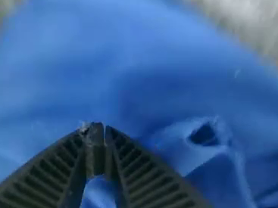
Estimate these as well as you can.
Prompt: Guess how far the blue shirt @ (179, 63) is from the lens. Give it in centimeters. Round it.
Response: 15 centimeters.

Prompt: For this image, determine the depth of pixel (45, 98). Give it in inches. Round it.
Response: 6 inches.

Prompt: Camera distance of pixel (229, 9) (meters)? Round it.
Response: 0.15 meters.

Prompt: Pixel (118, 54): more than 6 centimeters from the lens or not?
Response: Yes.

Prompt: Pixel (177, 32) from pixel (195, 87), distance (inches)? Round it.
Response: 1 inch.

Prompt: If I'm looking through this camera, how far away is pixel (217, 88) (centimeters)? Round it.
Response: 15 centimeters.

